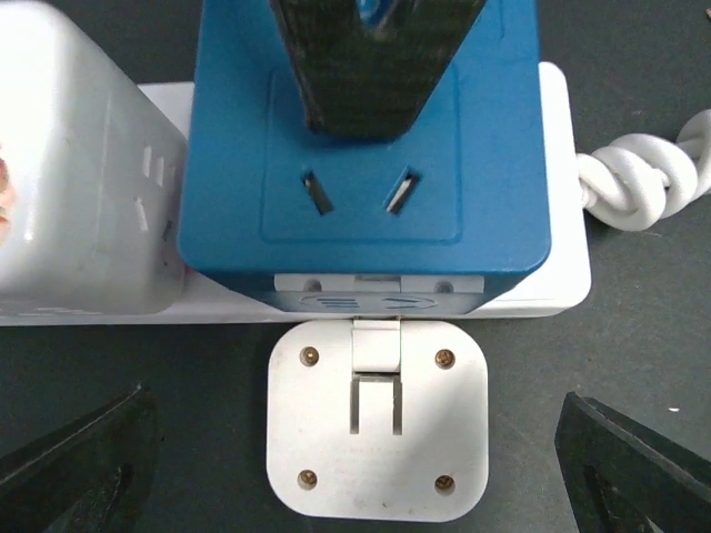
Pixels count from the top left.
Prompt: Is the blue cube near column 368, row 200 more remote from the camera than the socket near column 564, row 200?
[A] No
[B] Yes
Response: A

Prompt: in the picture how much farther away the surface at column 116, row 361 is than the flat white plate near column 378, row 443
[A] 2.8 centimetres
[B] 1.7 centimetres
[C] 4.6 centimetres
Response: A

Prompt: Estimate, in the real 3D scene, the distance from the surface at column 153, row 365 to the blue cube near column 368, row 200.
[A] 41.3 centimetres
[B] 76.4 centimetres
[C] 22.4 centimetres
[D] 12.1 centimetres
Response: D

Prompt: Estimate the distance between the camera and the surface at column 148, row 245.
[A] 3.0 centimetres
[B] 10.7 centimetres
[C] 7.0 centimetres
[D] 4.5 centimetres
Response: B

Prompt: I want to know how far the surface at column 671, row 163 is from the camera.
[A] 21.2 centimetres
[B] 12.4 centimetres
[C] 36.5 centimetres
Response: B

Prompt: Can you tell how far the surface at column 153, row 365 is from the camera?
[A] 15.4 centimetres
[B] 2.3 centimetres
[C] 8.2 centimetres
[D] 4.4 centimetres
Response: A

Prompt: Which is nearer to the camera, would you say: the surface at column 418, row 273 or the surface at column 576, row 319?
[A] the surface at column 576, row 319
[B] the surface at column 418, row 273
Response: B

